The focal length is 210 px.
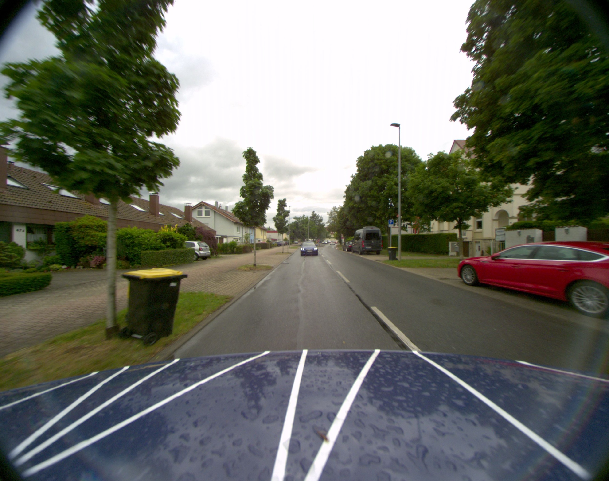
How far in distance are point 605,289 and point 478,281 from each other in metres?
2.80

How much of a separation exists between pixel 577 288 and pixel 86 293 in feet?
39.0

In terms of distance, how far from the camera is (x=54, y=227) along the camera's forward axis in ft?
37.2

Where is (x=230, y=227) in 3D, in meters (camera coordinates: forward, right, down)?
(38.67, -13.60, -2.72)

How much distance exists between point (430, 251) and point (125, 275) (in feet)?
83.3

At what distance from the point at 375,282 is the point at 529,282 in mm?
4138

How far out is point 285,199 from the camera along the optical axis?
25.6 metres

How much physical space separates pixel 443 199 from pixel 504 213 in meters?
19.3

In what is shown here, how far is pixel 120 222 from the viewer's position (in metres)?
15.0

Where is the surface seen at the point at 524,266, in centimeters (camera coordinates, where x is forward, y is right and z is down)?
(505, 517, 57)

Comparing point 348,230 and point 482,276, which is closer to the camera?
point 482,276

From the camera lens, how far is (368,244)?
66.4 feet

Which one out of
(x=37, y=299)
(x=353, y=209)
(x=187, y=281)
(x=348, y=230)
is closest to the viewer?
(x=37, y=299)

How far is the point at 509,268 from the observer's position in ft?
17.7

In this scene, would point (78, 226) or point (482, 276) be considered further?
point (78, 226)

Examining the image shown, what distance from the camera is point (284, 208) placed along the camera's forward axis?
2578cm

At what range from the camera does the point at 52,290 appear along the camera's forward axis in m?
6.58

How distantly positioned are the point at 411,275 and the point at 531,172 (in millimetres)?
5396

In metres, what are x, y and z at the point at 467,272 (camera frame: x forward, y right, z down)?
(6.79, 5.14, 0.95)

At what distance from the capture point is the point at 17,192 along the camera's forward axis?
11159 millimetres

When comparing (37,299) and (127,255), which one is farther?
(127,255)

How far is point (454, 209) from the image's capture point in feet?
37.2

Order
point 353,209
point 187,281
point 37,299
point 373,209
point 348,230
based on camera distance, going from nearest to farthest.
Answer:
point 37,299
point 187,281
point 353,209
point 373,209
point 348,230
